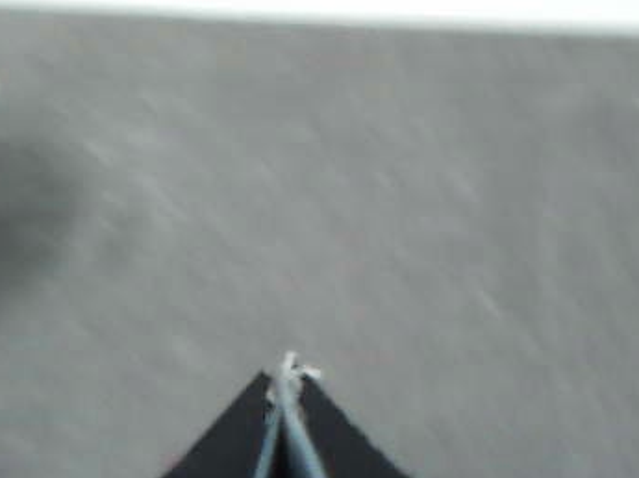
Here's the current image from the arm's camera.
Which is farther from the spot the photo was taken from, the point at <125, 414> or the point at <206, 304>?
The point at <206, 304>.
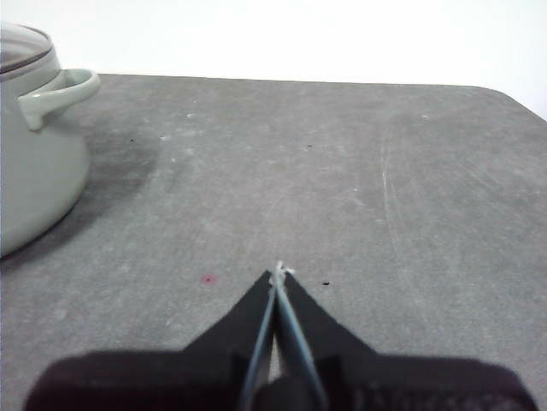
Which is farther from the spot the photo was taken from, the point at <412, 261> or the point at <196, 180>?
The point at <196, 180>.
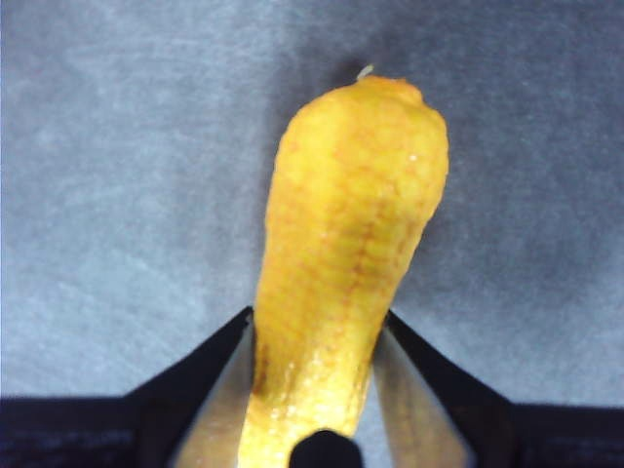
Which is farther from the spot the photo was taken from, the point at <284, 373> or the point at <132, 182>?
The point at <132, 182>.
